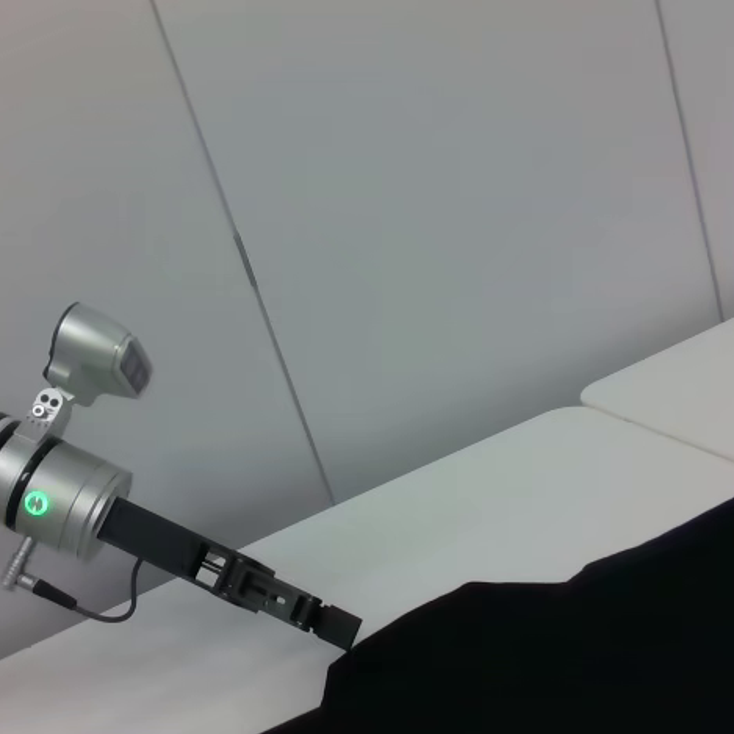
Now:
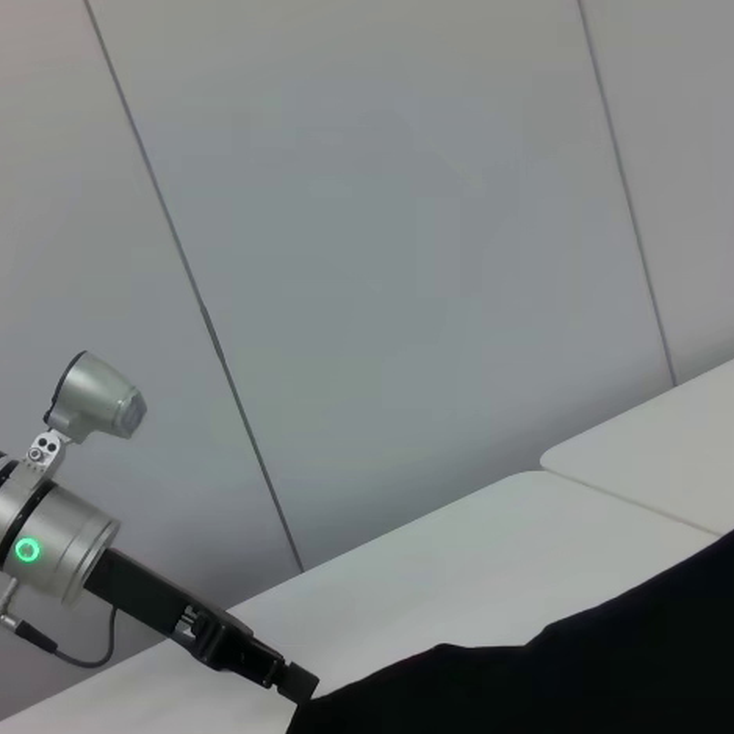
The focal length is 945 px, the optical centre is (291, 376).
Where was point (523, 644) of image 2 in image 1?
[563, 581]
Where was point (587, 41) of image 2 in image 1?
out of view
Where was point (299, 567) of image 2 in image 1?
[330, 501]
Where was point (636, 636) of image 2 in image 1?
[679, 575]
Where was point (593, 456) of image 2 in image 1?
[636, 392]
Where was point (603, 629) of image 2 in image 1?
[645, 568]
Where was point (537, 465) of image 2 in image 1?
[577, 401]
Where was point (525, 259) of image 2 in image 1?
[568, 188]
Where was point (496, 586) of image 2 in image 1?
[534, 523]
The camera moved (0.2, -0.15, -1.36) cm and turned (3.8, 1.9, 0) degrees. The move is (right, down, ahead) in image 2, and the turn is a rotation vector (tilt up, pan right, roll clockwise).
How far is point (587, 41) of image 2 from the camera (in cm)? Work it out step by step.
Match in image 1: out of view, so can't triangulate
Depth by eye ≈ 80.0 cm
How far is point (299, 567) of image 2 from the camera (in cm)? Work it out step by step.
Match in image 1: (330, 501)
Lens distortion: small
Without the rotation = (330, 501) rotated by (-3.8, -1.9, 0) degrees = (299, 565)
Disparity in y = 565 - 567 = -2 px, too small to triangulate
Depth by eye ≈ 83.8 cm
